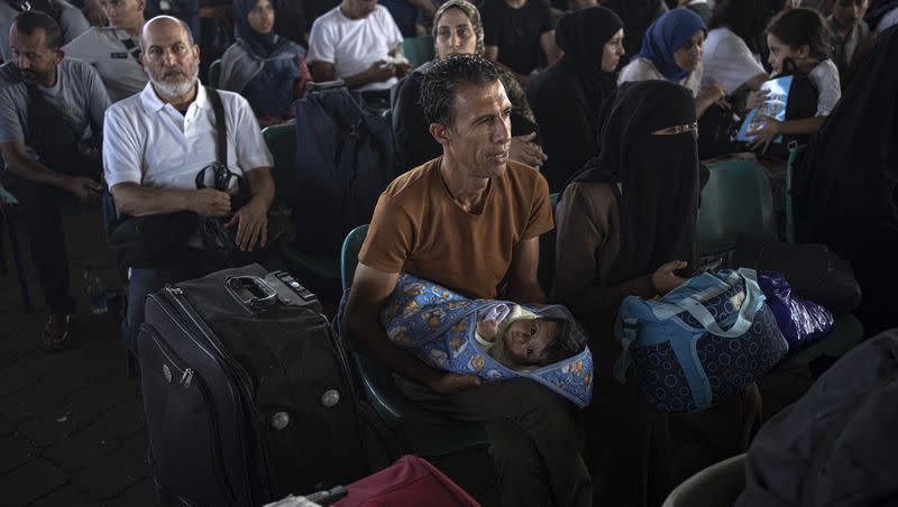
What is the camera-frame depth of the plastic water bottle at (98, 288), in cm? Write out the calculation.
Edge pixels: (89, 267), (102, 314)
Physical size across the view ≈ 23.5 cm
Size in pixels = √((102 - 89)² + (314 - 267)²) = 49 px
Focal length ≈ 780 px
Depth = focal length · physical size / size in pixels = 780 · 23.5 / 49 = 374.1 cm
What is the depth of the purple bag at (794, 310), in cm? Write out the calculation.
Edge pixels: (760, 271), (797, 352)
Physical size across the view ≈ 25.8 cm
Size in pixels = √((797 - 760)² + (352 - 271)²) = 89 px
Depth = focal length · physical size / size in pixels = 780 · 25.8 / 89 = 226.1 cm
